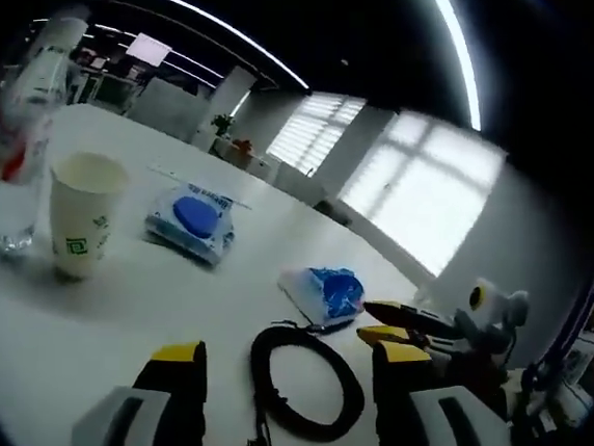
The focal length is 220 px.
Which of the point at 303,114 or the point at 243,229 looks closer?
the point at 243,229

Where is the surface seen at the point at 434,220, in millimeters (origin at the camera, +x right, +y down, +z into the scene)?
(1402, -50, 1939)

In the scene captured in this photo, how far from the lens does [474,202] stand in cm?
167.5

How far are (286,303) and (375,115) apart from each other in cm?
331.1

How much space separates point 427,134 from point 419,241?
4.441 feet

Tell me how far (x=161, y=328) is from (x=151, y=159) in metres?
0.400

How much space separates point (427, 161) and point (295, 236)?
7.666 ft

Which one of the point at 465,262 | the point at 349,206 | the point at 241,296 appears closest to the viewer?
the point at 241,296

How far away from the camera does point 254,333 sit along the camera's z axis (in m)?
0.167

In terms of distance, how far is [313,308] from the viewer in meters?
0.255

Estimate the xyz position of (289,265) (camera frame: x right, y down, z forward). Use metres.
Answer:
(-0.012, 0.068, 0.346)

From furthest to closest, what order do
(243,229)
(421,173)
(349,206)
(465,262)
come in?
(349,206) > (421,173) > (465,262) > (243,229)

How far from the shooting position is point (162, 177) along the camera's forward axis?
13.33 inches

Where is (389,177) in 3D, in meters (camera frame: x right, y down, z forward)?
(1.106, -0.562, 2.441)

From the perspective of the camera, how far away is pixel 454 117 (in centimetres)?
198.6

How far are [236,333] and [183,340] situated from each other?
4.8cm

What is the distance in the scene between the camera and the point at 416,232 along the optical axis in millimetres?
2044

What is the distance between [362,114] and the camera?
3020 millimetres

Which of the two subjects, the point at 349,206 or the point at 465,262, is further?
the point at 349,206

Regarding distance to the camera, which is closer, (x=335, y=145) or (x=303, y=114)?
(x=335, y=145)

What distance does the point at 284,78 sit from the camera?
13.985 ft

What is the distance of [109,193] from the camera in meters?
0.192

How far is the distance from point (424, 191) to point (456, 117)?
115.4 centimetres
